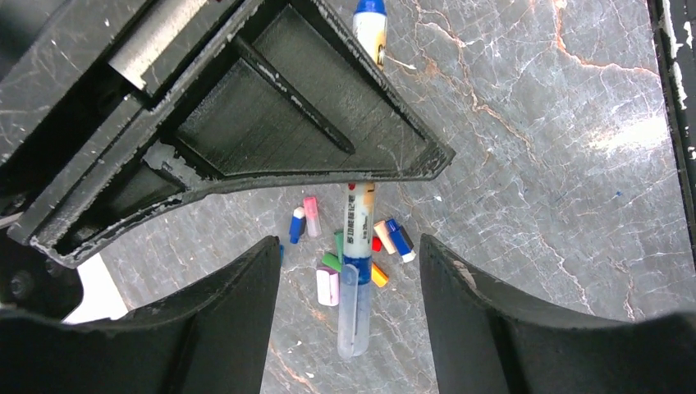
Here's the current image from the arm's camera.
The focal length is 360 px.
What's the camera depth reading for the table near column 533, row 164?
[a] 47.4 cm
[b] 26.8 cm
b
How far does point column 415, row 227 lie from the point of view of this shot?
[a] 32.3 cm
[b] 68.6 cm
a
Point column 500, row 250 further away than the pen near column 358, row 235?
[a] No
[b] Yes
b
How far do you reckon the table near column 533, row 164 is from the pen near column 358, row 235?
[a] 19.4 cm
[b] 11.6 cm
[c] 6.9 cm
a
